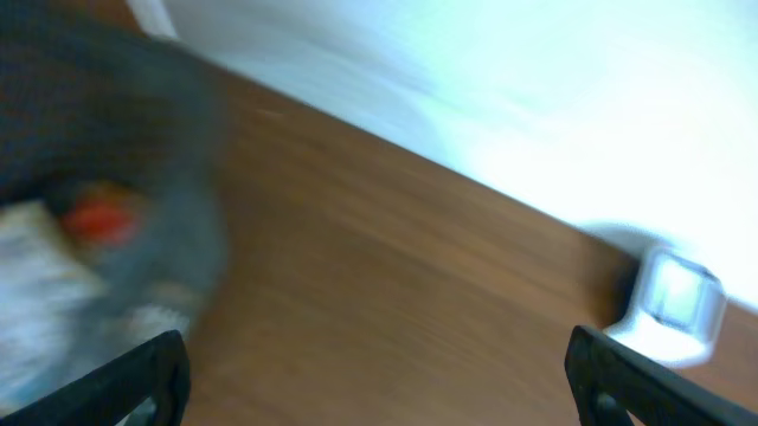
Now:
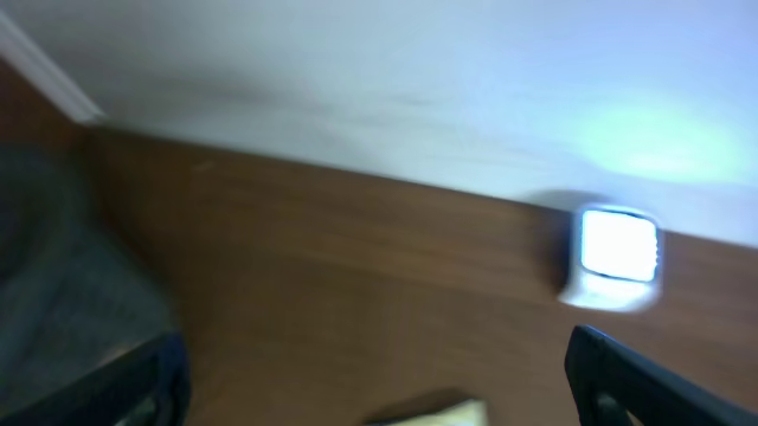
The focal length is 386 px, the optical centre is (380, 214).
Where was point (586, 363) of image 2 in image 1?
on the gripper
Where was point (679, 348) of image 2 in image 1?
hidden
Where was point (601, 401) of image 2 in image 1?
on the gripper
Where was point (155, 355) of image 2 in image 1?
on the gripper
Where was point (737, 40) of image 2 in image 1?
out of view
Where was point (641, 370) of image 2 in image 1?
on the gripper
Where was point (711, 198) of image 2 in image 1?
out of view
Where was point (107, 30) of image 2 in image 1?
out of view
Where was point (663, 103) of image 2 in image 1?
out of view
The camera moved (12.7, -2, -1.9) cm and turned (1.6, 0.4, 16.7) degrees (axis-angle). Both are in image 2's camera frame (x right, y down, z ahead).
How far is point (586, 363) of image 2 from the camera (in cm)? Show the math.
In image 1: it moves with the camera, so can't triangulate
Depth by eye ≈ 8.5 cm
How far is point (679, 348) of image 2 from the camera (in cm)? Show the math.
In image 1: hidden, so can't triangulate
Depth by eye ≈ 50.5 cm
